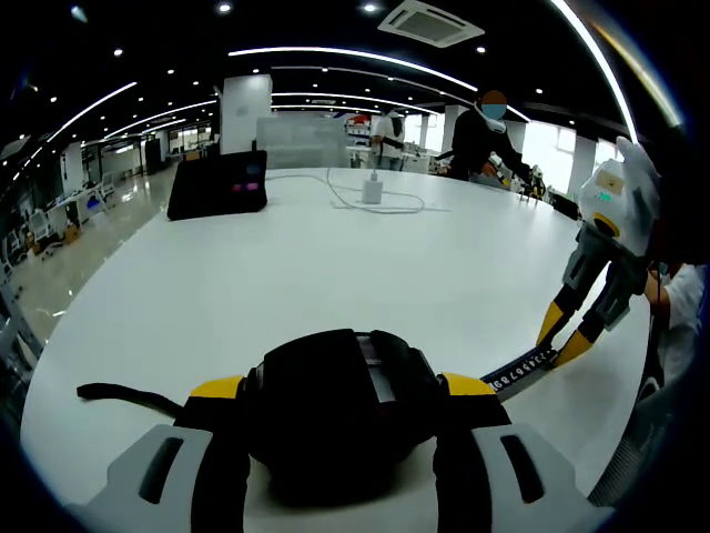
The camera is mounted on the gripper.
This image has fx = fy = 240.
**How far would I have to move to get from the spot at pixel (354, 111) to the spot at pixel (264, 88) in a straight line in m?**
2.468 meters

**farther from camera: the spot at pixel (305, 279) than the spot at pixel (428, 338)?**
Yes

**Report the point-to-point distance between the spot at pixel (296, 127) and the spot at pixel (305, 279). Measure in m.**
1.044 meters

**Can you tell me which is farther away, the spot at pixel (264, 88) or the spot at pixel (523, 408)?**
The spot at pixel (264, 88)

